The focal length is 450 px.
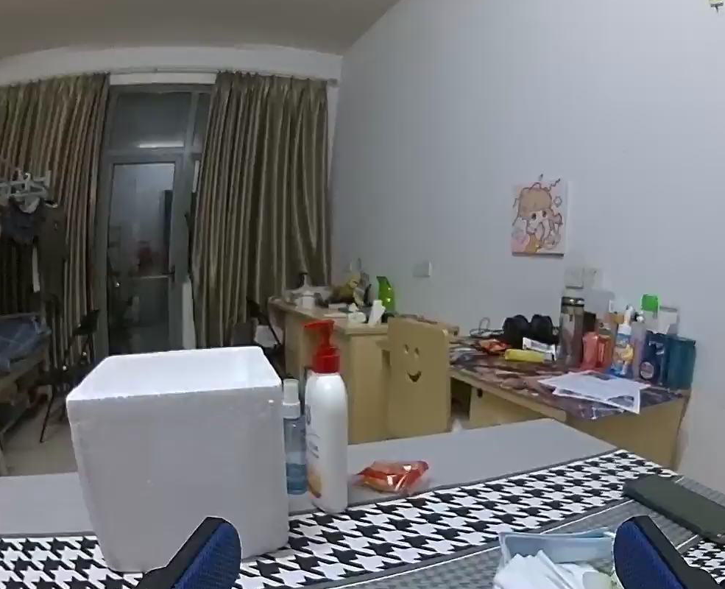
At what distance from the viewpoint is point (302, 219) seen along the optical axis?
395.5 centimetres

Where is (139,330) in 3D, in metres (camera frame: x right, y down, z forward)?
(-1.962, 0.230, 3.638)

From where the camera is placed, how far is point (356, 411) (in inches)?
77.40

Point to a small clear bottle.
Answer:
[294, 439]

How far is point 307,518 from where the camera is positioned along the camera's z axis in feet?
1.369

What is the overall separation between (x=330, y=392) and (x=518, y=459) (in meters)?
0.317

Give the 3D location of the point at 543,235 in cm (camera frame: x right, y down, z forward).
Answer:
(68.8, -24.7, 165.7)

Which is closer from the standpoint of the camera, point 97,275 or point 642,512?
point 642,512

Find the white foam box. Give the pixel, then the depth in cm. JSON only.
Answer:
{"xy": [180, 457], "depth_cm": 31.3}

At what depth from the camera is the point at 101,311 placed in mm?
3475

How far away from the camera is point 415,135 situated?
2.668m

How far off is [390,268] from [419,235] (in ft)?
1.293

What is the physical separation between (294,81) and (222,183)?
1.162 m

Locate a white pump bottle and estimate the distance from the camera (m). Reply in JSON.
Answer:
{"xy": [325, 420], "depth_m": 0.425}

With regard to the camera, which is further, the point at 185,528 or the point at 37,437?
the point at 37,437

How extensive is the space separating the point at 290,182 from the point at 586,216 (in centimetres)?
290.8

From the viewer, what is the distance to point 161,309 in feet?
12.167

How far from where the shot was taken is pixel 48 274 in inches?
112.81

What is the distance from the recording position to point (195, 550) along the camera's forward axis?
0.277 feet

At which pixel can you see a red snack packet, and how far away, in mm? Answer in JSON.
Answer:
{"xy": [391, 473], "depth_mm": 483}

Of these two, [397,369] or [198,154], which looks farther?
[198,154]
